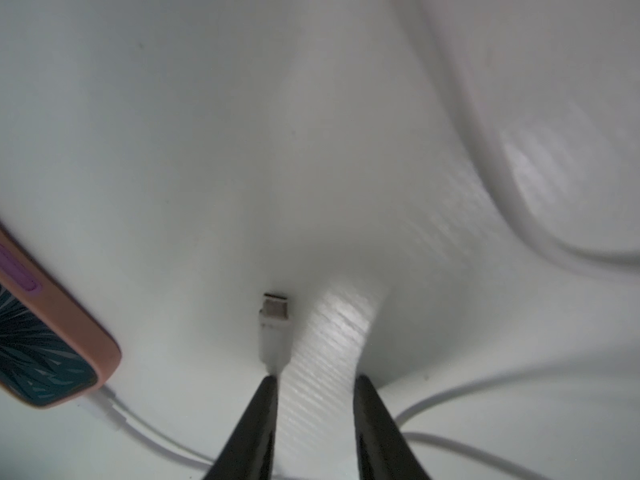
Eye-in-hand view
Please tell me whether the point at <264, 426> or the point at <551, 20> is farther from the camera. Format: JSON -> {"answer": "point at <264, 426>"}
How much distance lies between the point at <260, 98> and the point at <264, 426>, point to point? [mm] No need to be exact. Format: JSON -> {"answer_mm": 78}
I'm wondering how far the point at <429, 327> is from the point at <472, 190>. [mm] No need to be exact. Format: JSON -> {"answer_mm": 40}
Find the depth of the point at <472, 190>. [mm] No need to be exact. Format: JSON -> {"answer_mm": 63}
